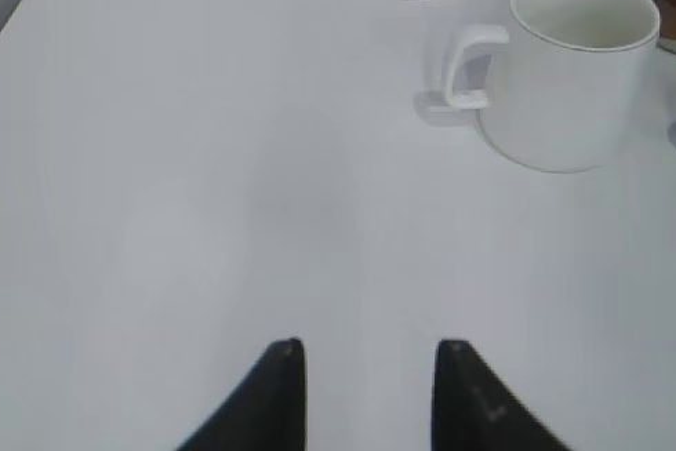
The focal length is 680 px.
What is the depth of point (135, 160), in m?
0.41
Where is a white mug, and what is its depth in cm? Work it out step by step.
Position in the image: (553, 105)
Edge pixels: (461, 33), (633, 94)
Size in pixels = √((633 − 461)² + (94 − 33)²) = 182 px
Physical size ≈ 10.0 cm
Distance = focal length × physical size ÷ size in pixels = 680 × 10.0 ÷ 182 = 37.4 cm
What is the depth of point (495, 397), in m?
0.09
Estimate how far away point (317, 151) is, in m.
0.41
